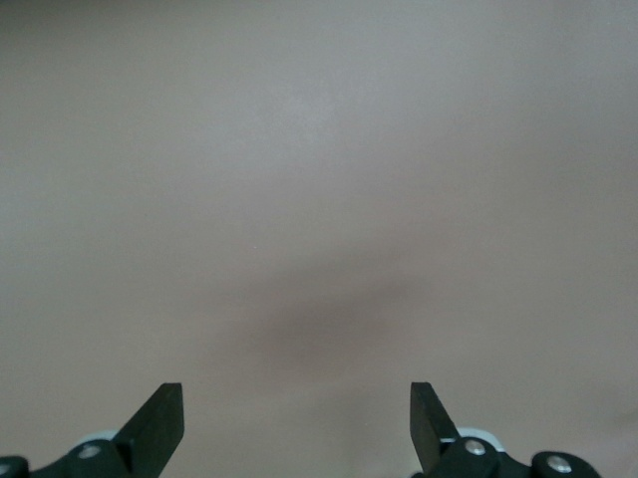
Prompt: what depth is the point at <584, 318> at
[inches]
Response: 24.5in

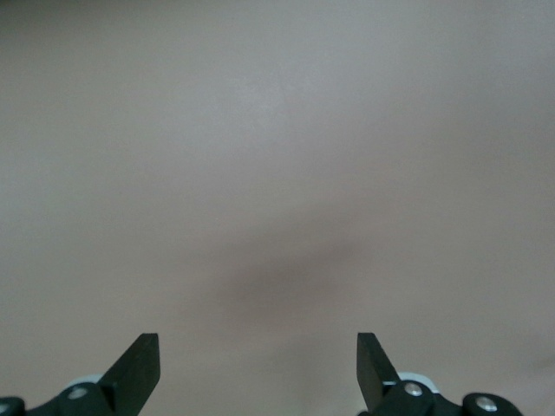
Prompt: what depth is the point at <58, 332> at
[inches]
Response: 24.3in

